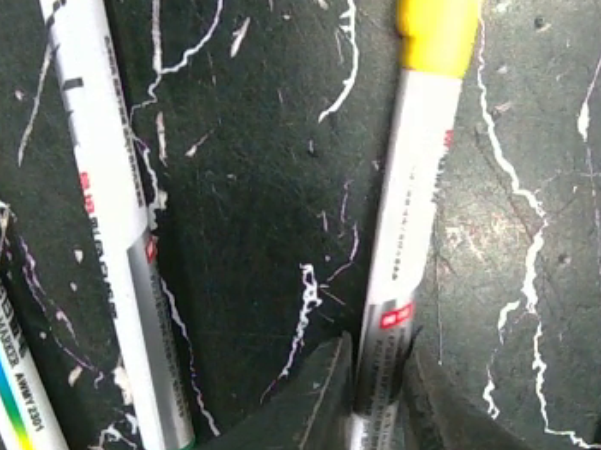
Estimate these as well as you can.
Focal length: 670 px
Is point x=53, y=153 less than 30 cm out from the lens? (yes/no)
Yes
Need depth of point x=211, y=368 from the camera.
~15.0 cm
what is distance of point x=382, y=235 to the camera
~13.4 cm
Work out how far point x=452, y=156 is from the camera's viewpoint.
~13.6 cm
